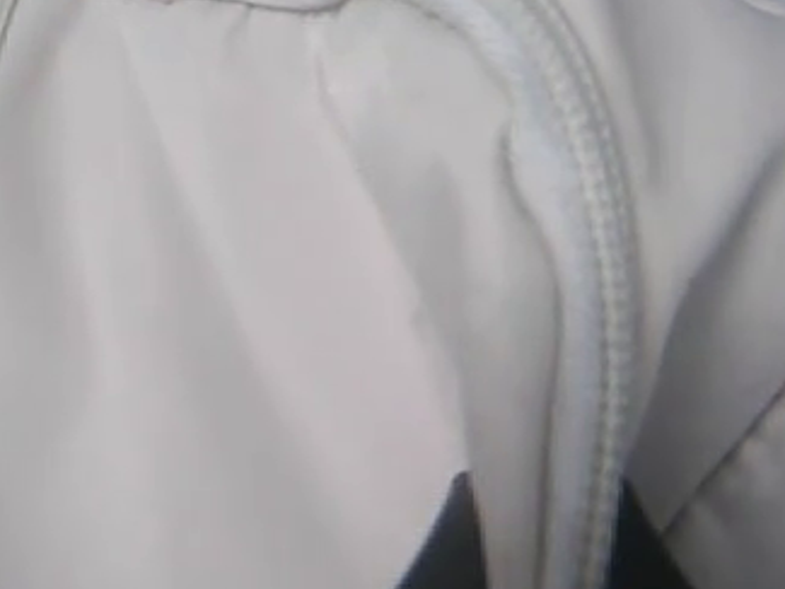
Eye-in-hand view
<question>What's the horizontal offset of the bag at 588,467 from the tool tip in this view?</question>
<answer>My estimate is 0.5 centimetres to the right.</answer>
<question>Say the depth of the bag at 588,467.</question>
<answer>I'd estimate 11.2 centimetres.</answer>
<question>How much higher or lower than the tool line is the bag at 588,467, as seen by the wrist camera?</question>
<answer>Should be 1.3 centimetres up.</answer>
